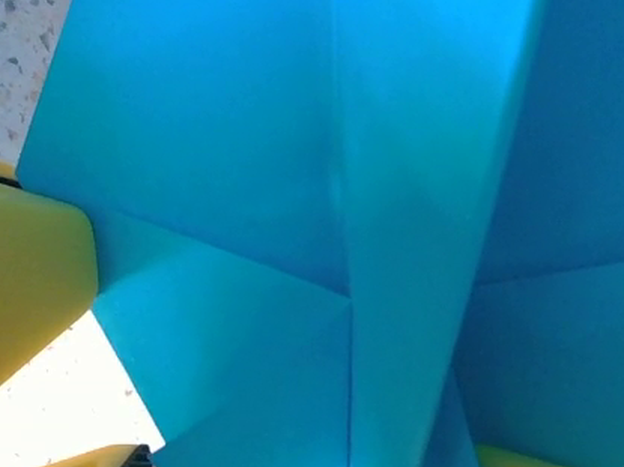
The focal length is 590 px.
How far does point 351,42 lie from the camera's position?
0.083 metres

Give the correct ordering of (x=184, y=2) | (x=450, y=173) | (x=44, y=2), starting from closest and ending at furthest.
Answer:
(x=450, y=173) → (x=184, y=2) → (x=44, y=2)

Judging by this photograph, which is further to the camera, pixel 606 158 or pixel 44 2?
pixel 44 2

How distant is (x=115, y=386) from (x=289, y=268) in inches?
2.50

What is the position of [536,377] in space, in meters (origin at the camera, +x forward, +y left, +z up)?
(0.089, -0.034, -0.022)

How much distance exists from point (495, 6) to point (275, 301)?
53 mm

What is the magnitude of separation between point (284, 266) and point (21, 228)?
3.9cm

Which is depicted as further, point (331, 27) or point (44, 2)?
point (44, 2)

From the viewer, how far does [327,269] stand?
0.092m

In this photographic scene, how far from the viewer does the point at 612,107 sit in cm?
8.4

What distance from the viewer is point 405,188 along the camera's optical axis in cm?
7.6

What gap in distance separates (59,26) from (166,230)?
0.059 metres

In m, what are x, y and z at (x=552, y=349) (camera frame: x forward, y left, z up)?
(0.088, -0.036, -0.017)

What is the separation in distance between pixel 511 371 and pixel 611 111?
0.040 meters

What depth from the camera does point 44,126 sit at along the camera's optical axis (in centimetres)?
9.9

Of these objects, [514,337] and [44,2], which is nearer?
[514,337]

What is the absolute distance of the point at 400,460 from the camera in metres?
0.083

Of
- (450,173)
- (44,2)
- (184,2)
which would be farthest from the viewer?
(44,2)

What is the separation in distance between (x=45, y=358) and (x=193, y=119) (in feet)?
0.263

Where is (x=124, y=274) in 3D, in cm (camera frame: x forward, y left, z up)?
(9.9, 3.2, -0.7)

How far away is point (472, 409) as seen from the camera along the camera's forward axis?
91 millimetres

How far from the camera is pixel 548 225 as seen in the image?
0.087 m

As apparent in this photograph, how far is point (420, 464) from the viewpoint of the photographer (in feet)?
0.264
